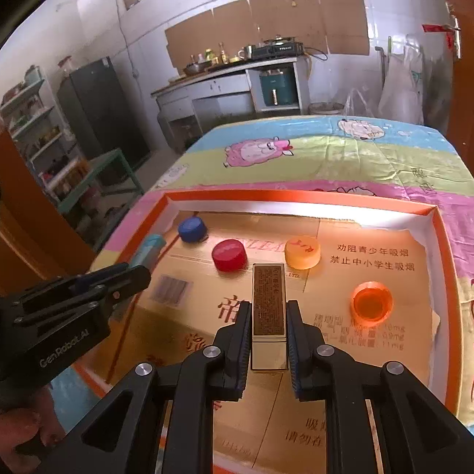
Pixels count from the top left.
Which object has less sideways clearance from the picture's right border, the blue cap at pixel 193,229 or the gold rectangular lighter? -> the gold rectangular lighter
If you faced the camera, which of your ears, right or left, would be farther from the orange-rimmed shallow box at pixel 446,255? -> right
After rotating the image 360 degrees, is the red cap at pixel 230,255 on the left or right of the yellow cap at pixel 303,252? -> left
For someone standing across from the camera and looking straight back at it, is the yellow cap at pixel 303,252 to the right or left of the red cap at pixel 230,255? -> left
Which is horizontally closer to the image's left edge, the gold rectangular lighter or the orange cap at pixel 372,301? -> the gold rectangular lighter
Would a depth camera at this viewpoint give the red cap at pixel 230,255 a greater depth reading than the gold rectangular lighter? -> yes
